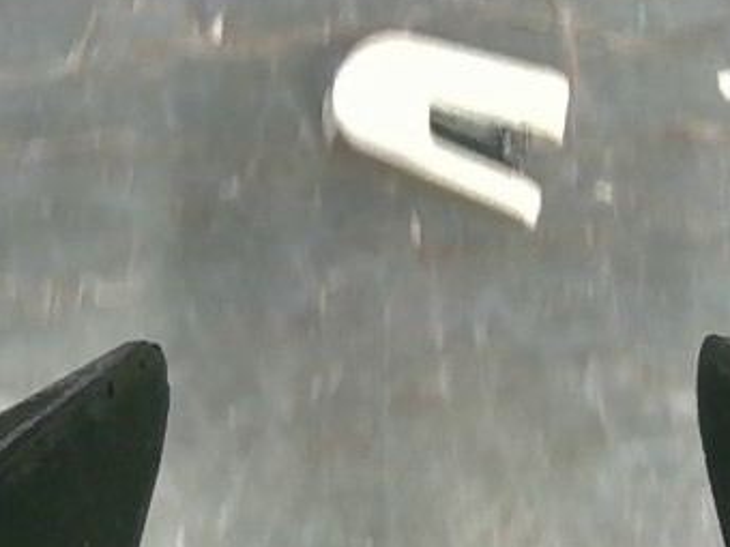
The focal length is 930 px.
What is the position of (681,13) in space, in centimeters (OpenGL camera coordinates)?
(9.9, 8.1, -28.1)

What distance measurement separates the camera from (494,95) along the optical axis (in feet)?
0.813

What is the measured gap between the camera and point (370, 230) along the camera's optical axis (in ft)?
0.876

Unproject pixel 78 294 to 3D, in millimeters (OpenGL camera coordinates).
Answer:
(-76, -6, -256)

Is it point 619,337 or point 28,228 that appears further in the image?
point 619,337

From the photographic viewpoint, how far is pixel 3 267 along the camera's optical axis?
25.4cm

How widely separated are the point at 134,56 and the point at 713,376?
7.27 inches

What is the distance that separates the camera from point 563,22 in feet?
0.906

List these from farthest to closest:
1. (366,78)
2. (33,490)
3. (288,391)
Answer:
(288,391) > (366,78) > (33,490)

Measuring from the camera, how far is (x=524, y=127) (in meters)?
0.273

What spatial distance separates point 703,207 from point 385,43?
0.374ft

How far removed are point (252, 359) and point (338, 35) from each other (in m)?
0.095

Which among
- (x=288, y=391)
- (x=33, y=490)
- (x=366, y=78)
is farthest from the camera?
(x=288, y=391)

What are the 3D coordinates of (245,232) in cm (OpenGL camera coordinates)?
(-3.3, 1.2, -26.2)

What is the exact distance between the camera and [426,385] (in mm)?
268

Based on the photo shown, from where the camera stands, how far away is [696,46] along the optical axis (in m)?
0.282

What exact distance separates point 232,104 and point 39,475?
0.565ft

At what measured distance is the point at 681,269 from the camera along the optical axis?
28.0cm

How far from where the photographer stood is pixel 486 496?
0.885 ft

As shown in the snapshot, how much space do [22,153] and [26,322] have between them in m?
0.045

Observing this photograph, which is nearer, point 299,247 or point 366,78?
point 366,78

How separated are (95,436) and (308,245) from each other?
0.147 metres

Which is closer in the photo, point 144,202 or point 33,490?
point 33,490
